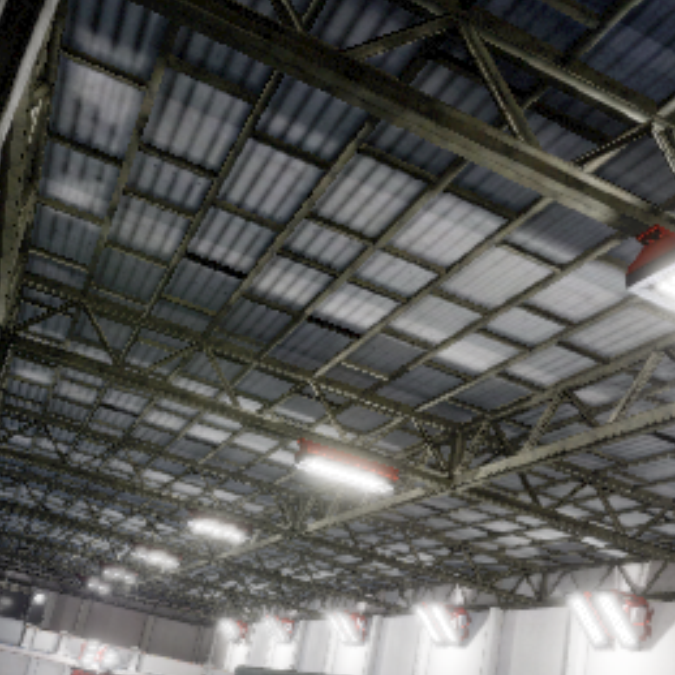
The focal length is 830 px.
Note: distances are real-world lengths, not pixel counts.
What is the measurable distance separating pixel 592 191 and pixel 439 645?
22977 mm

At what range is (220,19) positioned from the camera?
5603 mm

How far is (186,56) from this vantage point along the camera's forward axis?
7.70 m

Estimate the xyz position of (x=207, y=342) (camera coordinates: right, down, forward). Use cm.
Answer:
(-206, 15, 1309)

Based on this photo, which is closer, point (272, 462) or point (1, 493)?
point (272, 462)

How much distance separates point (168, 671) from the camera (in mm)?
42664

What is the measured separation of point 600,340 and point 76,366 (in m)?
7.30

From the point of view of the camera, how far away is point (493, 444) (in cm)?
1458

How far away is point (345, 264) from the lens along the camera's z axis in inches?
409

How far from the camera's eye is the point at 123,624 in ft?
175

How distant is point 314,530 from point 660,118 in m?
14.1

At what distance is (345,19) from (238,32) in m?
1.59

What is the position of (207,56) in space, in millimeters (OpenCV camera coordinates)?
(-1157, -2416, 7645)

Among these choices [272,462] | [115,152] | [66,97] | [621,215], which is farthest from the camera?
[272,462]

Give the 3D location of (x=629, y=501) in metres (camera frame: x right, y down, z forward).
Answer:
(5.81, 3.36, 16.50)

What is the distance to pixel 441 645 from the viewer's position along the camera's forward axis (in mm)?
26361

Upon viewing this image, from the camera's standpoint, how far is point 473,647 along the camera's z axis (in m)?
25.0

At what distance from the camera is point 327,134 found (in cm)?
827

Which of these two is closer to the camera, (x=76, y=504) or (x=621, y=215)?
(x=621, y=215)

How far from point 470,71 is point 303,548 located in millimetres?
22994

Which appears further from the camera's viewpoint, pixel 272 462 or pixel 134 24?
pixel 272 462

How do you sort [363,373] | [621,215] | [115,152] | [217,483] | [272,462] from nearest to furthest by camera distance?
1. [621,215]
2. [115,152]
3. [363,373]
4. [272,462]
5. [217,483]

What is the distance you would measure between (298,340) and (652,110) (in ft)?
21.8
